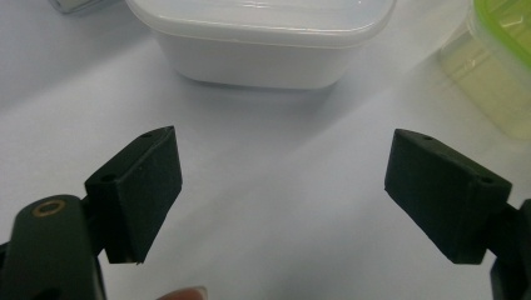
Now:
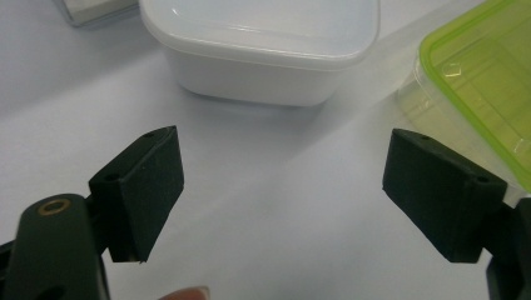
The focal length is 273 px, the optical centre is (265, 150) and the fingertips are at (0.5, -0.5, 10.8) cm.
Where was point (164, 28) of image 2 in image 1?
[153, 9]
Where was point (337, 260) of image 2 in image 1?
[345, 252]
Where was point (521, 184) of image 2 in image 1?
out of view
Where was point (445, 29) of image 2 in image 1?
out of view
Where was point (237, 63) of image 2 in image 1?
[235, 44]
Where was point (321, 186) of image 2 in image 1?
[330, 176]
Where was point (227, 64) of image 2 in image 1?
[224, 46]
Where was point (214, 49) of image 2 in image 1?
[208, 30]
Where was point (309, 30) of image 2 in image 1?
[315, 2]
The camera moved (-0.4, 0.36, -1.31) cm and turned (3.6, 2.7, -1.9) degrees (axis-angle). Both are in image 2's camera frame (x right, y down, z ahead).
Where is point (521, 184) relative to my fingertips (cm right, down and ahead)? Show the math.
Match in image 1: out of view, so can't triangulate
Depth ≈ 14.2 cm
Right of the camera ≈ 13.5 cm
Down from the camera ≈ 1.8 cm
From the fingertips = (right, down, depth) − fingertips = (13.5, 1.8, 14.2) − (0.5, -0.5, 10.8) = (13.0, 2.3, 3.4) cm
Between the fingers? no
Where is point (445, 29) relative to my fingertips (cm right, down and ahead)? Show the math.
Match in image 1: out of view, so can't triangulate
Depth ≈ 16.4 cm
Right of the camera ≈ 10.9 cm
Down from the camera ≈ -7.4 cm
From the fingertips = (right, down, depth) − fingertips = (10.9, -7.4, 16.4) − (0.5, -0.5, 10.8) = (10.4, -6.9, 5.6) cm
Between the fingers? no
